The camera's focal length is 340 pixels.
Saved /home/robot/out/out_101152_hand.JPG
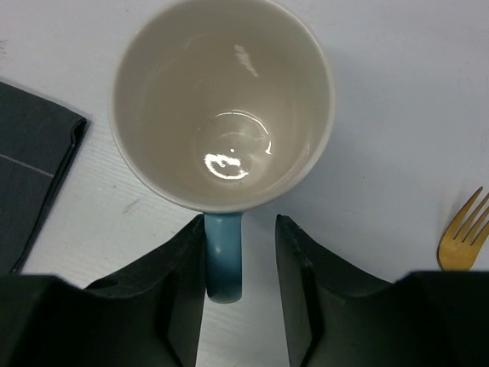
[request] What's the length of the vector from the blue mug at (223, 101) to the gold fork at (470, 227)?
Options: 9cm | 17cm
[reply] 17cm
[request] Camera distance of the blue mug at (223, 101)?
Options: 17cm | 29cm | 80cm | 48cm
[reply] 17cm
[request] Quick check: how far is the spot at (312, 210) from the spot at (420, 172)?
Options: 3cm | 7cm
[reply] 7cm
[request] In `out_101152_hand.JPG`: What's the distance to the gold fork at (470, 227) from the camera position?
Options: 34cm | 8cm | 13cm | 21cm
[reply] 21cm
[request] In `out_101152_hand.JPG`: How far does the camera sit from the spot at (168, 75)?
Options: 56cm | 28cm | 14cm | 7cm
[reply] 14cm
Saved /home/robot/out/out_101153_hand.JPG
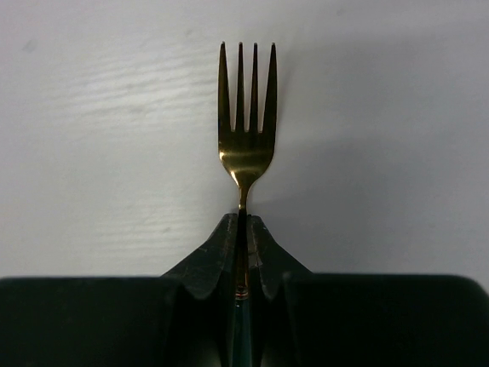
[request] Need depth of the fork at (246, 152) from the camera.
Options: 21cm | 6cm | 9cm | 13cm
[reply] 13cm
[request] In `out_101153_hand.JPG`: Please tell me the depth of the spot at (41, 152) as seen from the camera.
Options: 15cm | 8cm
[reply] 15cm
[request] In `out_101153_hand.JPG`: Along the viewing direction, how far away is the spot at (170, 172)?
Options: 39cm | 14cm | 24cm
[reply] 14cm
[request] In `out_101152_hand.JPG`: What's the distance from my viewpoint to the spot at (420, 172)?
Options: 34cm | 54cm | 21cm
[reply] 21cm
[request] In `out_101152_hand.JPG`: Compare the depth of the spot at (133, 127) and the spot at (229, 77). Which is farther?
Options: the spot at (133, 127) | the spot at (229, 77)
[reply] the spot at (229, 77)
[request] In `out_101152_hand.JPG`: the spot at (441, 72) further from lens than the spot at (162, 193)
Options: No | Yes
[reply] Yes
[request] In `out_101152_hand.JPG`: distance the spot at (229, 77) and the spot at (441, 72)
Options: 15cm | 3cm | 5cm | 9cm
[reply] 15cm
